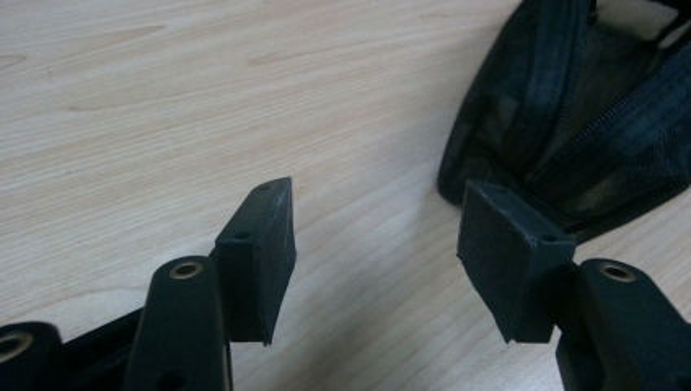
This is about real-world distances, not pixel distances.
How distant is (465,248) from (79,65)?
0.22m

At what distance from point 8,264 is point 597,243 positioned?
0.764ft

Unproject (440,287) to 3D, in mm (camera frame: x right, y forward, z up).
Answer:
(36, 135, -35)

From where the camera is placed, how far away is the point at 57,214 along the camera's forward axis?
14.4cm

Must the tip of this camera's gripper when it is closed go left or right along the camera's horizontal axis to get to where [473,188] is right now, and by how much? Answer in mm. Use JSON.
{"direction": "right", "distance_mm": 25}

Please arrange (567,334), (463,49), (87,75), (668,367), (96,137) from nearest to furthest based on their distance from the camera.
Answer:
(668,367) < (567,334) < (96,137) < (87,75) < (463,49)

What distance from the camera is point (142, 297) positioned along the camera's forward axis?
128mm

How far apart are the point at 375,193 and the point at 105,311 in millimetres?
112

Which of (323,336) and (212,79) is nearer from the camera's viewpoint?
(323,336)

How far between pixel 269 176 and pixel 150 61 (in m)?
0.11

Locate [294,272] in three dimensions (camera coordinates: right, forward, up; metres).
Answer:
(-0.020, 0.136, -0.030)

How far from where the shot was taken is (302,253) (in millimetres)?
140

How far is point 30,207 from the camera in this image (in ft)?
0.47

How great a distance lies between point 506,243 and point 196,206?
0.12 m

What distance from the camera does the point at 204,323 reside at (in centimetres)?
5.7

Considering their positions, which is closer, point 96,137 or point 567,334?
point 567,334

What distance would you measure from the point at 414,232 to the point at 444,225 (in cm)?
1.3

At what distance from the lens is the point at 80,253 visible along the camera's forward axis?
0.14m

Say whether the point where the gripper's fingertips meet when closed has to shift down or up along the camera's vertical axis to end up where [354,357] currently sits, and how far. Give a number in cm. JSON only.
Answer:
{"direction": "down", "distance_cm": 4.8}

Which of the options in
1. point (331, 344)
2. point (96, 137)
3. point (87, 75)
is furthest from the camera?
point (87, 75)

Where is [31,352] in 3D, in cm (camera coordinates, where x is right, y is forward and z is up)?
(-4.9, 5.5, -2.5)

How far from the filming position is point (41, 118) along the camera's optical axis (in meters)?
0.17

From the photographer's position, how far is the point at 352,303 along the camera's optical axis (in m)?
0.13

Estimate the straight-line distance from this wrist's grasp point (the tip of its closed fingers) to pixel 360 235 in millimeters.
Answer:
33

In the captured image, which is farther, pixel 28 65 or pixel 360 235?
pixel 28 65

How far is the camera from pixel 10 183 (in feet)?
0.49

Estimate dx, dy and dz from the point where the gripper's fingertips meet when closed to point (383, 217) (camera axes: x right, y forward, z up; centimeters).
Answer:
(0.7, 3.7, -0.2)
